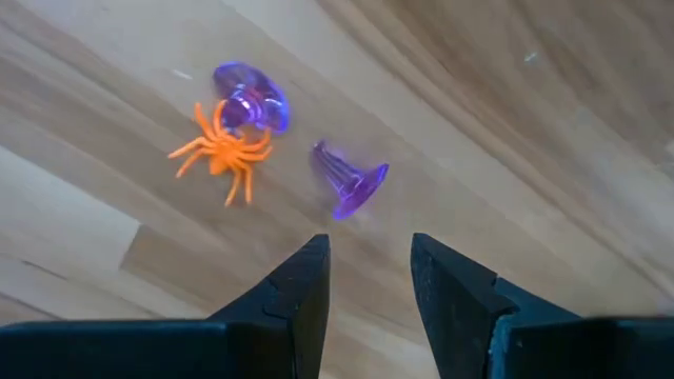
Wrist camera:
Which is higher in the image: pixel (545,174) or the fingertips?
Pixel (545,174)
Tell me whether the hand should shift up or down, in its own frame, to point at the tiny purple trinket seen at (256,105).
Up
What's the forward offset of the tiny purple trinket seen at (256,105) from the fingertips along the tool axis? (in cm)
Around 0.8 cm
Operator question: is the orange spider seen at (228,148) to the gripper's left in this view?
Yes
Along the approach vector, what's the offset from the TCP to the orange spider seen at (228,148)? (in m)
Around 0.011 m
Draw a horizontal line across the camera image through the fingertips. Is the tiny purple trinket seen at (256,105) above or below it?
Above
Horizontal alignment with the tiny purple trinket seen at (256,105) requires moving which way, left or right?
Left
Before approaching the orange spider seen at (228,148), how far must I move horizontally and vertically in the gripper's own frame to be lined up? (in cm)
4.8 cm to the left, 2.9 cm up
